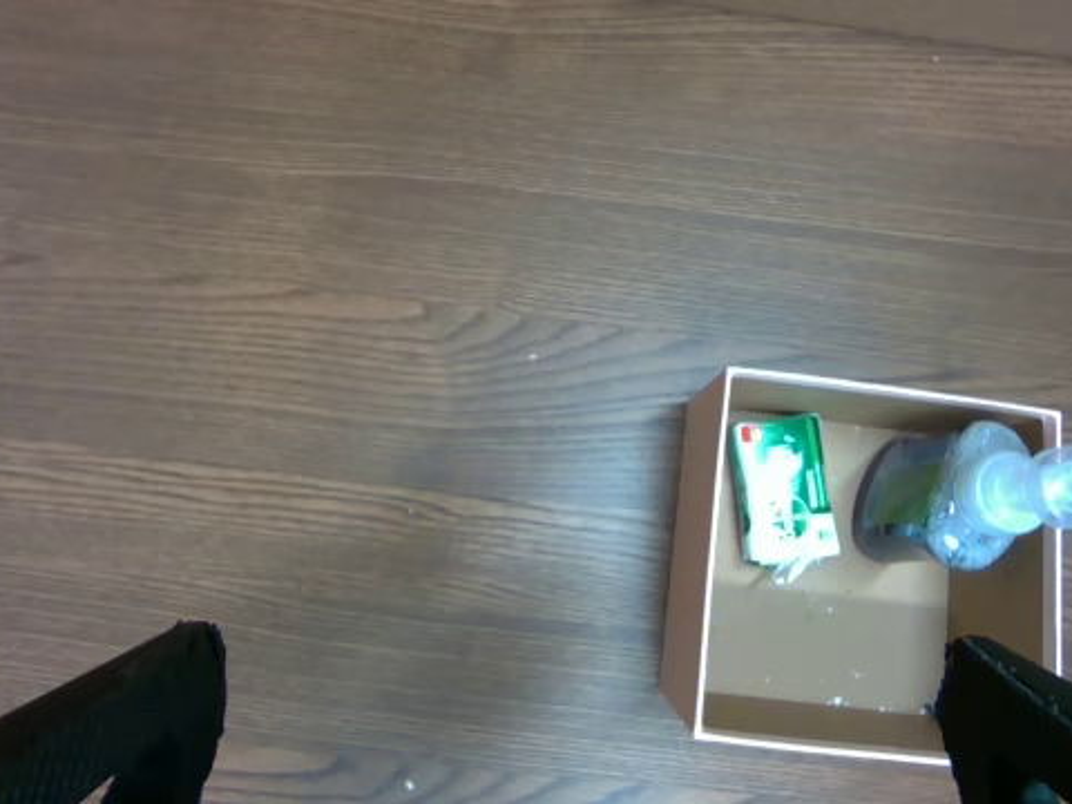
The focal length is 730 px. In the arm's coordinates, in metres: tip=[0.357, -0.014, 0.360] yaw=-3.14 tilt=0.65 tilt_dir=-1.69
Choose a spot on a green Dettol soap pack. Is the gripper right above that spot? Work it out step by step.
Green Dettol soap pack: pixel (778, 454)
Going straight down, the gripper lands at: (535, 568)
Error right in the picture ≈ 0.146 m
Error up in the picture ≈ 0.071 m
Picture right, in the arm's axes = (cos(yaw), sin(yaw)) = (cos(-3.14), sin(-3.14)) = (-1.000, -0.002)
Picture up, in the arm's axes = (-sin(yaw), cos(yaw)) = (0.002, -1.000)
Move = error right · picture right + error up · picture up = 0.146 · (-1.000, -0.002) + 0.071 · (0.002, -1.000) = (-0.146, -0.071) m
New position = tip + move = (0.357, -0.014) + (-0.146, -0.071) = (0.211, -0.085) m
Length of the move = √((-0.146)² + (-0.071)²) = 0.162 m
Lined up (within 0.02 m)? 0.162 ≥ 0.02, so no
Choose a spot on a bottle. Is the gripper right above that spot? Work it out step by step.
Bottle: pixel (956, 494)
Going straight down, the gripper lands at: (535, 568)
Error right in the picture ≈ 0.212 m
Error up in the picture ≈ 0.042 m
Picture right, in the arm's axes = (cos(yaw), sin(yaw)) = (cos(-3.14), sin(-3.14)) = (-1.000, -0.002)
Picture up, in the arm's axes = (-sin(yaw), cos(yaw)) = (0.002, -1.000)
Move = error right · picture right + error up · picture up = 0.212 · (-1.000, -0.002) + 0.042 · (0.002, -1.000) = (-0.212, -0.042) m
New position = tip + move = (0.357, -0.014) + (-0.212, -0.042) = (0.145, -0.056) m
Length of the move = √((-0.212)² + (-0.042)²) = 0.216 m
Lined up (within 0.02 m)? 0.216 ≥ 0.02, so no
